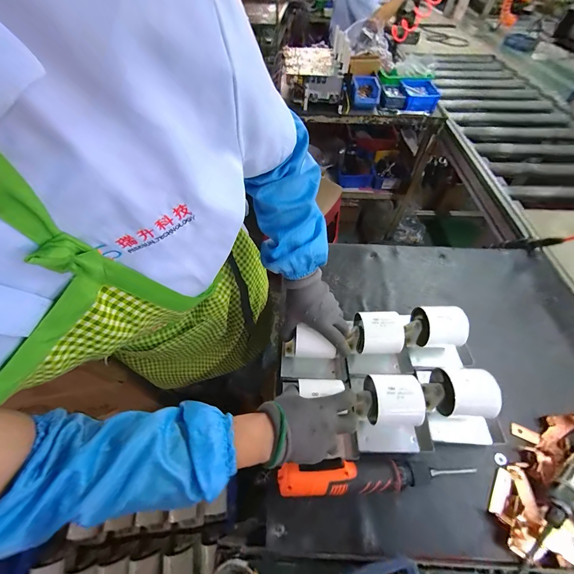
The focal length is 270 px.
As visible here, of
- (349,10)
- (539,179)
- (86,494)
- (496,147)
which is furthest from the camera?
(349,10)

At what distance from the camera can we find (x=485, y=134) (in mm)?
1215

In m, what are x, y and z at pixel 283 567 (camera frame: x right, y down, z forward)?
(-0.005, 0.375, 0.356)

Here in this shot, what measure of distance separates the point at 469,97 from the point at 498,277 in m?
1.39

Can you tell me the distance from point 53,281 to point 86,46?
148 millimetres

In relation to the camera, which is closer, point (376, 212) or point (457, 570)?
point (457, 570)

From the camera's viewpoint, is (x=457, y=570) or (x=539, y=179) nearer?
(x=457, y=570)

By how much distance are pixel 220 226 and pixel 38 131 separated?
11.7cm

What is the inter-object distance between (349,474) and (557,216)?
3.242ft

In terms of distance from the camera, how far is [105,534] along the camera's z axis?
2.642 feet

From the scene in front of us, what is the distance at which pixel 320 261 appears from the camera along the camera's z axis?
41.1 centimetres

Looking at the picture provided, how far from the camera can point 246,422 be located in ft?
1.05

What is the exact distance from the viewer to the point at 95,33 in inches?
4.52

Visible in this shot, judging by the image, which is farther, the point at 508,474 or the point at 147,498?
the point at 508,474

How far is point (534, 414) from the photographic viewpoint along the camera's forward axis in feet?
1.59

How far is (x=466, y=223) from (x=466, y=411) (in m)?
1.69

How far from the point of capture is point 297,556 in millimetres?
364

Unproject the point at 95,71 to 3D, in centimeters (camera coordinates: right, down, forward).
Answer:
(-8.7, -9.8, 12.1)

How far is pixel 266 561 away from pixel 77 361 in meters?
0.37

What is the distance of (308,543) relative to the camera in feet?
1.23

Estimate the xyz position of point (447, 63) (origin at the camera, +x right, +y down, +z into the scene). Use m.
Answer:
(1.066, -1.478, 1.760)

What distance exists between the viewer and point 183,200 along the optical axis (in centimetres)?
18.8

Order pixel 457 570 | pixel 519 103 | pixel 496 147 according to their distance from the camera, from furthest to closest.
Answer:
pixel 519 103 → pixel 496 147 → pixel 457 570
